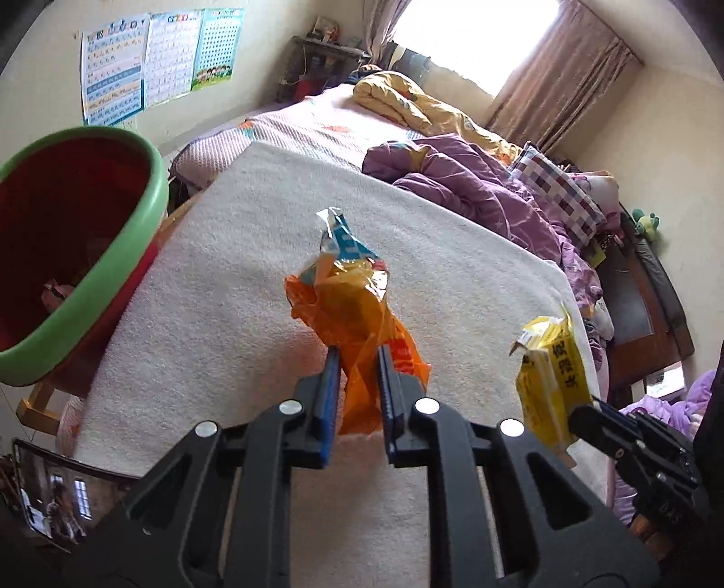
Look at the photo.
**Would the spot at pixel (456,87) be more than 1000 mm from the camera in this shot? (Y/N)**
Y.

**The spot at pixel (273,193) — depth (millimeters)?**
Approximately 251 mm.

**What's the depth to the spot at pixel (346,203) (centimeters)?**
Approximately 27.9 cm.

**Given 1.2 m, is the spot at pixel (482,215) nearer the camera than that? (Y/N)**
Y.

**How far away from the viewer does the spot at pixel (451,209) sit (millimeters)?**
Approximately 748 mm.

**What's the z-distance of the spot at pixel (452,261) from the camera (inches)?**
Approximately 11.3 in.

